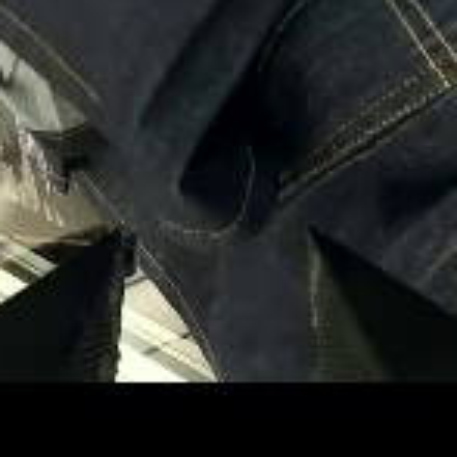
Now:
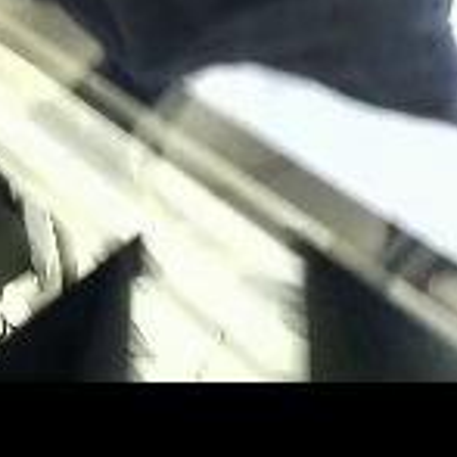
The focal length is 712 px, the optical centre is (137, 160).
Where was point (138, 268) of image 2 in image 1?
on the gripper
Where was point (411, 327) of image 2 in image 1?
on the gripper
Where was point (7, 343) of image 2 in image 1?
on the gripper
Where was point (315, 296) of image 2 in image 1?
on the gripper
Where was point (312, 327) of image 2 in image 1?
on the gripper
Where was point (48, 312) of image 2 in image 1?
on the gripper
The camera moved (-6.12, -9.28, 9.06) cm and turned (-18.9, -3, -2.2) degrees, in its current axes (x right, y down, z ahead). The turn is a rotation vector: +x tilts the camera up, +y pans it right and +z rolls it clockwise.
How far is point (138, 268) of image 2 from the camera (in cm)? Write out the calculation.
Same point in image 1: it moves with the camera, so can't triangulate
Depth by eye ≈ 14.3 cm
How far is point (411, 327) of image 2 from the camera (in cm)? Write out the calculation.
Same point in image 1: it moves with the camera, so can't triangulate
Depth by eye ≈ 11.3 cm
